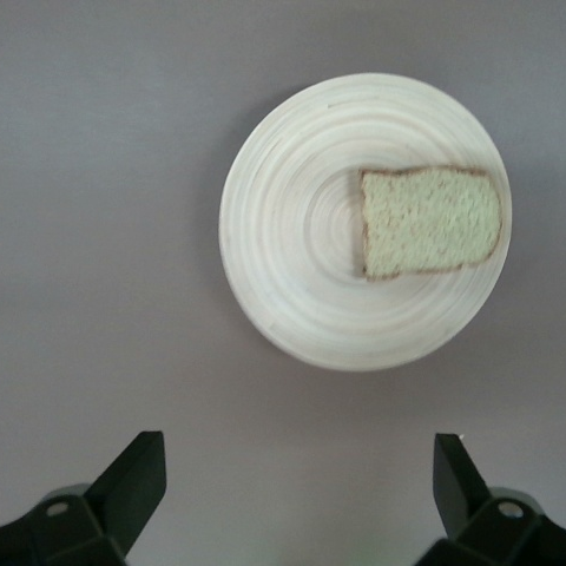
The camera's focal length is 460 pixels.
Query: What is the lateral distance, with direction, from the gripper tips to the bread in inches? A rough figure will do.
Result: right: 5 inches
Query: Tool tip moves 27 inches along its heading. Still short of the bread afterwards?
Result: no
Query: In the gripper's camera frame: up or down to point at the bread?
Result: up
